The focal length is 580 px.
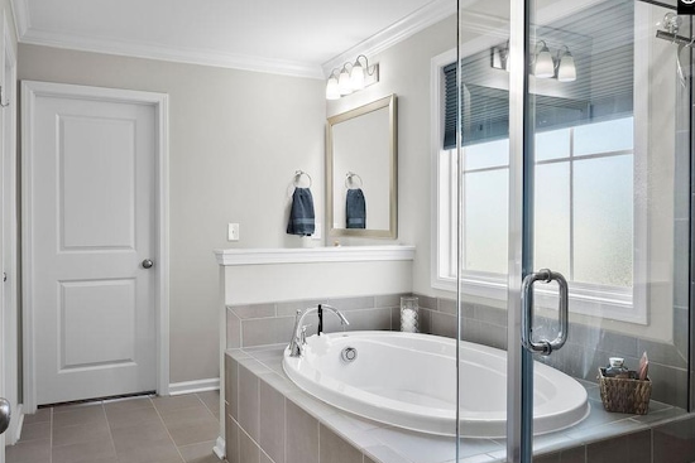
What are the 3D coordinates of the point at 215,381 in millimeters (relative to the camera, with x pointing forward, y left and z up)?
(4038, 923, -1051)

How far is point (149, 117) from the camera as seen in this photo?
3.92m

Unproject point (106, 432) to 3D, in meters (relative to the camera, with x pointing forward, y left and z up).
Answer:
(3.19, 1.33, -1.11)

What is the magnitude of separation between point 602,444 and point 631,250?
1.40 ft

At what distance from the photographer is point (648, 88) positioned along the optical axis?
3.94 ft

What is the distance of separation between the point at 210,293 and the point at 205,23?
176 centimetres

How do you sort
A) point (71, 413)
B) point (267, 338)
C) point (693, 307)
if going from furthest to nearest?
1. point (71, 413)
2. point (267, 338)
3. point (693, 307)

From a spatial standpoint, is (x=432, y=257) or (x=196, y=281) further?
(x=196, y=281)

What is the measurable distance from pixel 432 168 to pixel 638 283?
205 centimetres

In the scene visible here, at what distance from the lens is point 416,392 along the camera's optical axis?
9.33 feet

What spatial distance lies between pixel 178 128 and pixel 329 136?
42.3 inches

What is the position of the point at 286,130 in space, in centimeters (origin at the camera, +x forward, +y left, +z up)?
(427, 45, 74)

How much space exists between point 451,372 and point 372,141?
1627 mm

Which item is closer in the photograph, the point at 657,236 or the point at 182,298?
the point at 657,236

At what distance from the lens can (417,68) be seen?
337 cm

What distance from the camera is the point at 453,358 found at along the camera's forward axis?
274 cm

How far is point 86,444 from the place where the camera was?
3006 mm

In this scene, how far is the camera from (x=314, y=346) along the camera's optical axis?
2.80m

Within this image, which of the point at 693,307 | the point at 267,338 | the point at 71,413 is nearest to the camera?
the point at 693,307

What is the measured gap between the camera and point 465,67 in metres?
1.52

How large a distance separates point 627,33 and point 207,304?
10.9ft

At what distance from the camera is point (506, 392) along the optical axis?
1.37 metres

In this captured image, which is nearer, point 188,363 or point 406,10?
point 406,10
